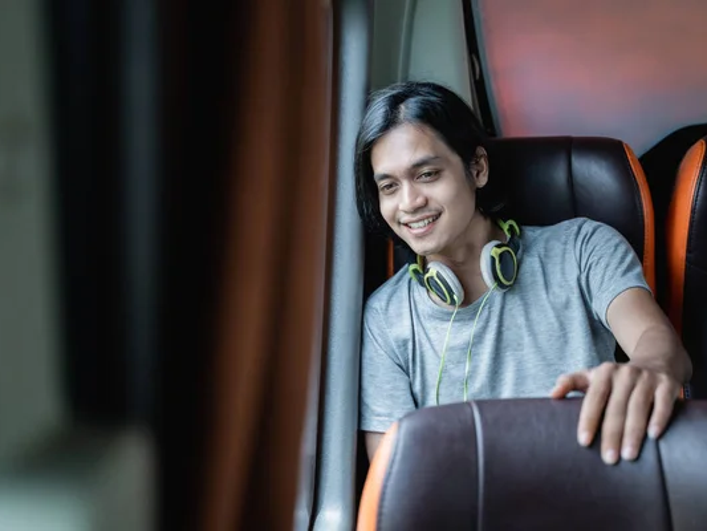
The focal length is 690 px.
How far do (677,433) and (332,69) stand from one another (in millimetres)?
892

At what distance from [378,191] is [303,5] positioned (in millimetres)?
472

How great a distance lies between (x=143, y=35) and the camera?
65 centimetres

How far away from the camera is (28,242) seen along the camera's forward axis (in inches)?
21.1

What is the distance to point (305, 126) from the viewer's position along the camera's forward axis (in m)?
1.10

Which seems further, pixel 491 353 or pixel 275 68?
pixel 491 353

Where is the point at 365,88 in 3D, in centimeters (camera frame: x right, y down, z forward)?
(2, -36, 140)

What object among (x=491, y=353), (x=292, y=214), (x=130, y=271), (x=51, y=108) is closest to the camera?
(x=51, y=108)

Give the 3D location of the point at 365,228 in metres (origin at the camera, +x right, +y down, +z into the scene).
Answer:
(0.03, -0.08, 1.46)

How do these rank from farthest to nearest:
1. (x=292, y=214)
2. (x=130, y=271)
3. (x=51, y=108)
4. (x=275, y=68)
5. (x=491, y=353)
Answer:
1. (x=491, y=353)
2. (x=292, y=214)
3. (x=275, y=68)
4. (x=130, y=271)
5. (x=51, y=108)

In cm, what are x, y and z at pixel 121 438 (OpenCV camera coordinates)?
(-22, 17, 66)

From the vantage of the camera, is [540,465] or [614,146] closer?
[540,465]

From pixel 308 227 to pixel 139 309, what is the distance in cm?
49

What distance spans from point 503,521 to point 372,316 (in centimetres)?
74

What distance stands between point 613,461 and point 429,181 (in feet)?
2.42

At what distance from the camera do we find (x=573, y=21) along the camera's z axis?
196cm

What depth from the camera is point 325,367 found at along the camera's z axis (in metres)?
1.35

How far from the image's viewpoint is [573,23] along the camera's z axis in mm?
1957

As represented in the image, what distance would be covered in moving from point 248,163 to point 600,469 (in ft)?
1.77

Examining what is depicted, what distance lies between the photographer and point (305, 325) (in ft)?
3.72

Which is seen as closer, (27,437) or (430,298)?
(27,437)

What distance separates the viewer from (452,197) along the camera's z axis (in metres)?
1.36

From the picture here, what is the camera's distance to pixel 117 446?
2.14 ft
